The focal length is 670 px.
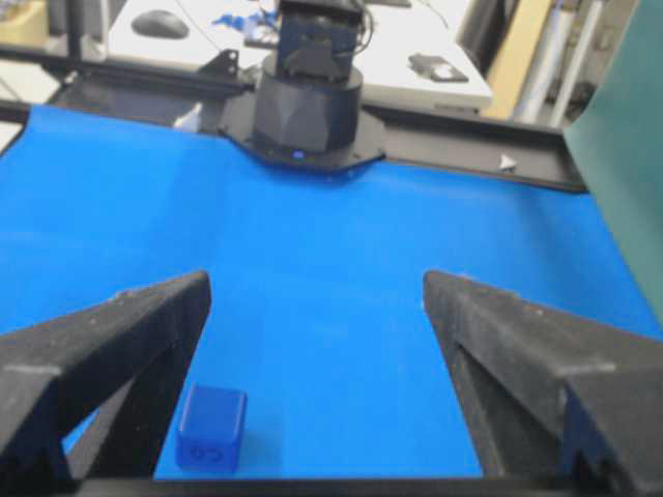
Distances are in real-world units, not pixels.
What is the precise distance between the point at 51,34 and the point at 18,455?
3722 mm

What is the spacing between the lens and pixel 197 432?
400 mm

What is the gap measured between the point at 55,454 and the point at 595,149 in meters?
0.900

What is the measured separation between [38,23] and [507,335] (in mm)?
3584

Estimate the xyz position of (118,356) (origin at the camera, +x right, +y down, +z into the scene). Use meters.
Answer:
(-0.033, 0.016, 0.108)

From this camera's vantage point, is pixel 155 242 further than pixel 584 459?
Yes

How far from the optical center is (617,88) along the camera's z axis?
2.823ft

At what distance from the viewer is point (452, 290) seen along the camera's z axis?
5.59 inches

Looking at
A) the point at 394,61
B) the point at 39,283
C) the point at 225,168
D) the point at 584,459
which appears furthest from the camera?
the point at 394,61

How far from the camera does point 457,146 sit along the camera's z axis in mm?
899

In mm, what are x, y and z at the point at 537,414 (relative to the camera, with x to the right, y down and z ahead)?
(33, 25, 107)

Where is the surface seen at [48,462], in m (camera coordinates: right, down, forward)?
(-0.037, 0.027, 0.089)

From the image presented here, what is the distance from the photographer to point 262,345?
21.00 inches

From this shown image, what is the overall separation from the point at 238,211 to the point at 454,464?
33.4cm

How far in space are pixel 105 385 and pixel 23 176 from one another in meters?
0.620

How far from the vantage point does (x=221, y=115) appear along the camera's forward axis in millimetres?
847

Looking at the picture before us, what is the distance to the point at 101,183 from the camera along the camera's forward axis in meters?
0.673

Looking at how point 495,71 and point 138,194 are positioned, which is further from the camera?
point 495,71

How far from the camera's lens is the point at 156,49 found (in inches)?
44.03

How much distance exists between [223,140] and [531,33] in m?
2.552

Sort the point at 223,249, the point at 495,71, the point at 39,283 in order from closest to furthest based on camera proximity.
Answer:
the point at 39,283 < the point at 223,249 < the point at 495,71

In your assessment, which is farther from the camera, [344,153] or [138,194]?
[344,153]

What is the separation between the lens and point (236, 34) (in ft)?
4.031
